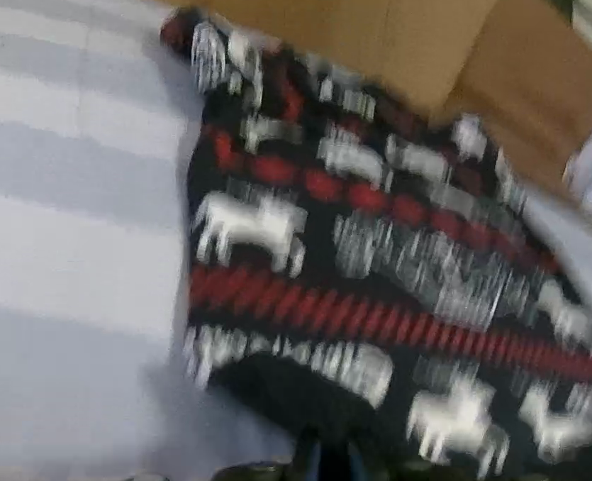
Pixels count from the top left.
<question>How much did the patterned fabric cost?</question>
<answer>Can't tell from the photo.</answer>
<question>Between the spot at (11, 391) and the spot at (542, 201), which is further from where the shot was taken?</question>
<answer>the spot at (542, 201)</answer>
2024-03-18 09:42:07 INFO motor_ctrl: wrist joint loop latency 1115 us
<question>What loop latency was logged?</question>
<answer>The logged wrist joint loop latency was 1115 us.</answer>
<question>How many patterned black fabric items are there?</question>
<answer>One.</answer>
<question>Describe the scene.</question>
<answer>A dark patterned piece of fabric with white animal shapes and red bands lies on a surface with pale grey and white stripes. Behind it is something brown that looks like cardboard. The picture is blurry, and dark shapes show along the bottom edge.</answer>
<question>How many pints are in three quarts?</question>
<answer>There are six pints in three quarts.</answer>
